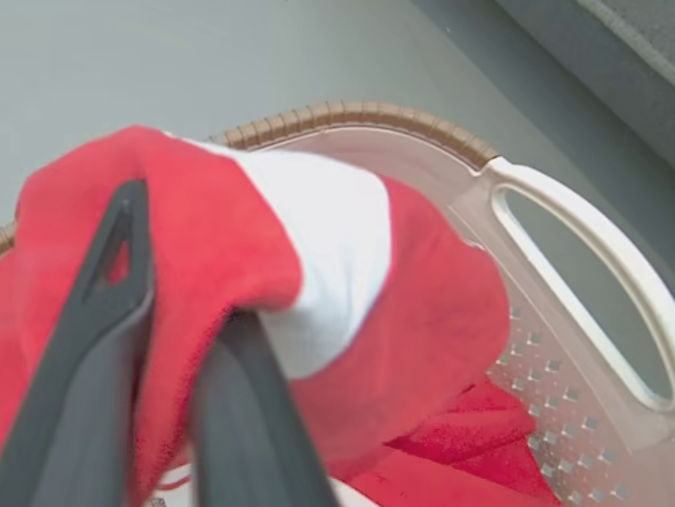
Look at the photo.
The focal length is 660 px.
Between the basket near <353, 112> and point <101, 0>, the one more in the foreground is the basket near <353, 112>.
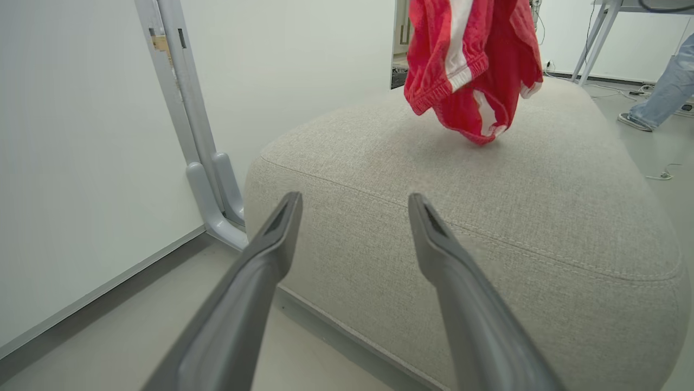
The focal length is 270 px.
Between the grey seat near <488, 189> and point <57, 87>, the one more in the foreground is the grey seat near <488, 189>.
